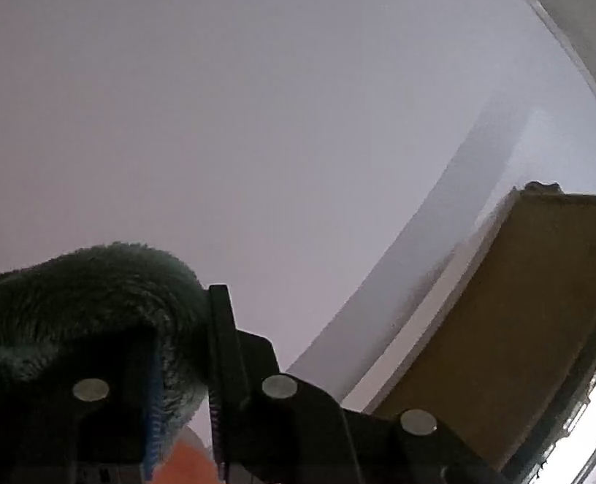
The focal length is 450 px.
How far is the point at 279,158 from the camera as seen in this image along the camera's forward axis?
4.062 ft

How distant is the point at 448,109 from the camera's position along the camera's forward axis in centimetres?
141.2

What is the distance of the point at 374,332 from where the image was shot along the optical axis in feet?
4.758

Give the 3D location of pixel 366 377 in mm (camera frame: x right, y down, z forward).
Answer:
(247, 459, 1480)

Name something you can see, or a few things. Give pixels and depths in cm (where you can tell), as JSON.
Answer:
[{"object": "brown wooden wardrobe", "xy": [543, 293], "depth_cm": 124.7}, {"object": "white wall", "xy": [223, 53], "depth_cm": 114.6}, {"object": "dark grey-green fleecy garment", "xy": [68, 293]}]

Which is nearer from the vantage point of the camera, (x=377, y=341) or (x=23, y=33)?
(x=23, y=33)

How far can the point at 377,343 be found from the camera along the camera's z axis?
146.4 cm

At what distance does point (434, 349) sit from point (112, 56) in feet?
4.496

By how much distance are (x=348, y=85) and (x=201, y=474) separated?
1.191 metres

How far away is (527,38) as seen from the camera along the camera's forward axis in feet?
5.008

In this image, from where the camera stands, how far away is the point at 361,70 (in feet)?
4.223

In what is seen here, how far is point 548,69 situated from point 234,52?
134.4 cm

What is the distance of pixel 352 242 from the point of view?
53.34 inches

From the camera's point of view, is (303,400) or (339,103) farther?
(339,103)

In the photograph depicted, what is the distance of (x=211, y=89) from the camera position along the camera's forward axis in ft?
3.769

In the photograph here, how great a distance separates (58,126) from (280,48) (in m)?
0.656

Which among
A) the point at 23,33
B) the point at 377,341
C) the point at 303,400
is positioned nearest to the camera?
the point at 303,400

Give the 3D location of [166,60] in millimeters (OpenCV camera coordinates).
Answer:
(-339, -487, 1098)
